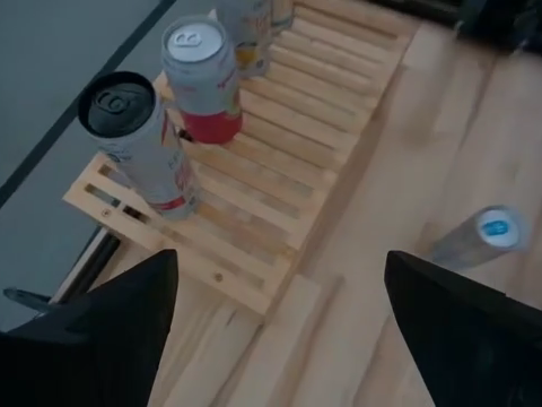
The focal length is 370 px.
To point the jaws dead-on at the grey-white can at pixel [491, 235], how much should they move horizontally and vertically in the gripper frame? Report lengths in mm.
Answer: Move 243mm to the right and 105mm down.
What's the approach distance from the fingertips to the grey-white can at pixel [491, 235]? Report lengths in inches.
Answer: Roughly 10.2in.
